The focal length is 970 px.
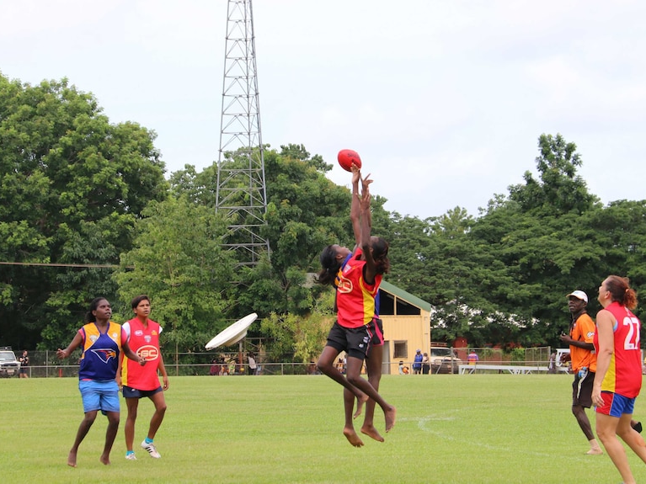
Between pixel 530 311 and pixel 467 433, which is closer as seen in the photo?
pixel 467 433

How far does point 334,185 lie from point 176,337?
70.4 feet

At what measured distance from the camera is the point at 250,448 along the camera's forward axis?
14.9 metres

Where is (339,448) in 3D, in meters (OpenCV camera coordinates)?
(0.26, 3.15, 14.89)

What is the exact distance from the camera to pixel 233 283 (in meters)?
61.5

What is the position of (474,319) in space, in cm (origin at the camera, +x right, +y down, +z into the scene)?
(1041, 532, 6705)

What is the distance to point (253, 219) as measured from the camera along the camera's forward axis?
63330 millimetres

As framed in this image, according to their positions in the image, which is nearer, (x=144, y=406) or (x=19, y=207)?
(x=144, y=406)

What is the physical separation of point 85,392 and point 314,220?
170 ft

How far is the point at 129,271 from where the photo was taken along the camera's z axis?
58.0 m

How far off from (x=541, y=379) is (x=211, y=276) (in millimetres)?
22191

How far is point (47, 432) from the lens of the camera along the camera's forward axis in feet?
58.4

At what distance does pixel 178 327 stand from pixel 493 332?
24284 millimetres

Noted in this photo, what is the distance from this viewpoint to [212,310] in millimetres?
56153

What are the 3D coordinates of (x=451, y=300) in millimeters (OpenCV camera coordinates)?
(8925, 4111, 68038)

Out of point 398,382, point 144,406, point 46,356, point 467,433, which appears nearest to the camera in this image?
point 467,433

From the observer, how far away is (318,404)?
24672 mm

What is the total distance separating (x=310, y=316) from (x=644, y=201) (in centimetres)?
2560

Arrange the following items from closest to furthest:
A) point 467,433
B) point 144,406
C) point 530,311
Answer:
point 467,433 < point 144,406 < point 530,311

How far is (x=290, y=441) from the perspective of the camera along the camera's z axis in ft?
52.0

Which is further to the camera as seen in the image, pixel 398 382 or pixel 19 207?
pixel 19 207

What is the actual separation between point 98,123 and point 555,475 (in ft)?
177

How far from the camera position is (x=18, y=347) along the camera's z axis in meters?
63.4
